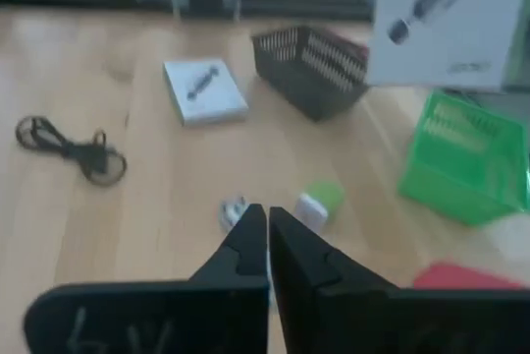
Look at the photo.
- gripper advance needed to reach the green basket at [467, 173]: 279 mm.
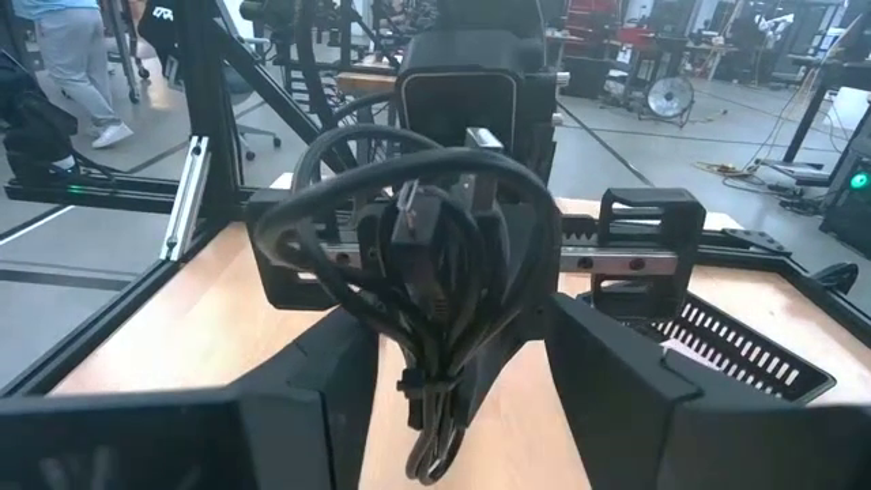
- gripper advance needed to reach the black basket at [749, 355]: 209 mm.
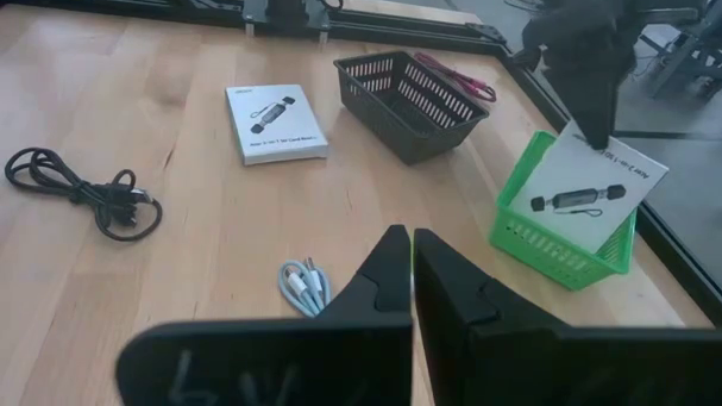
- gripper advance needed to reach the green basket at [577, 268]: 191 mm.
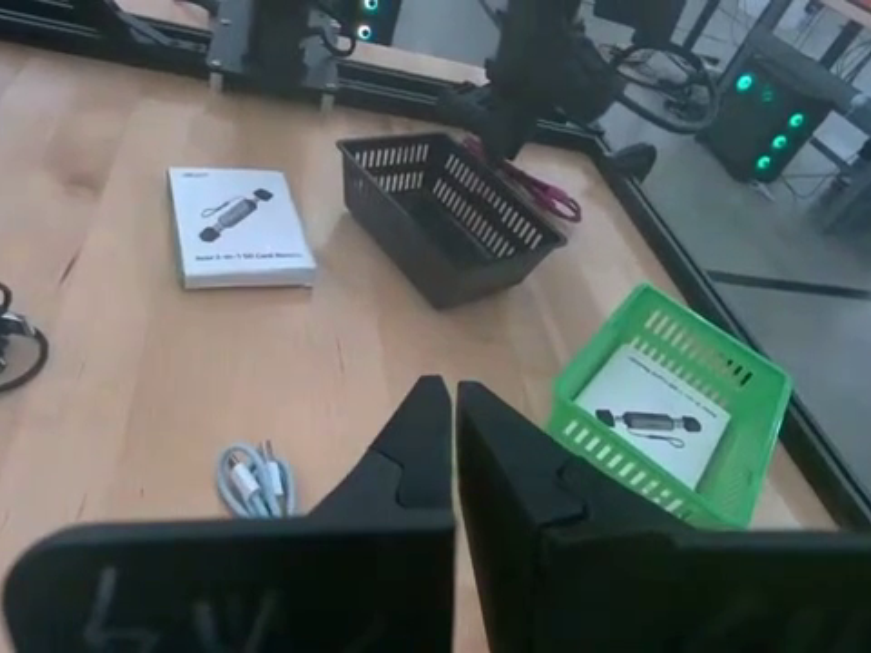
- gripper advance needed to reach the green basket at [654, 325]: 295 mm.
